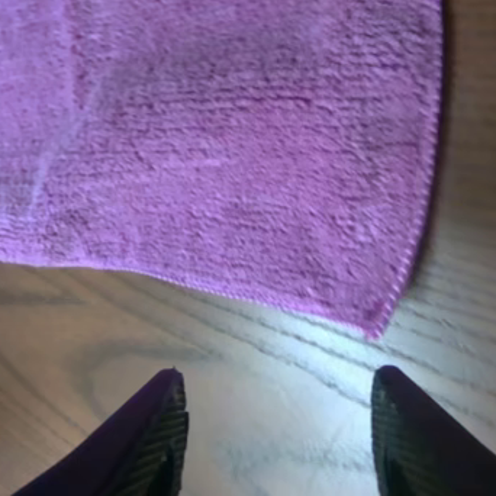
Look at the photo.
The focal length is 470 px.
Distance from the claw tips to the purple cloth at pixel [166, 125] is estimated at 108 millimeters.
